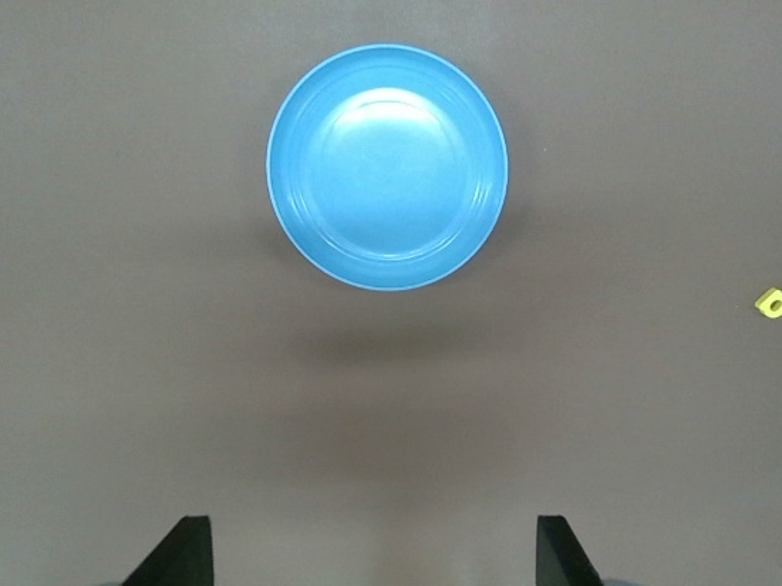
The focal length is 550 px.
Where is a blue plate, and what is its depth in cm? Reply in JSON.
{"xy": [388, 165], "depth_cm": 46.8}
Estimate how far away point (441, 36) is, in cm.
43.8
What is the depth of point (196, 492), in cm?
58.1
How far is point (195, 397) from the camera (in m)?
0.54
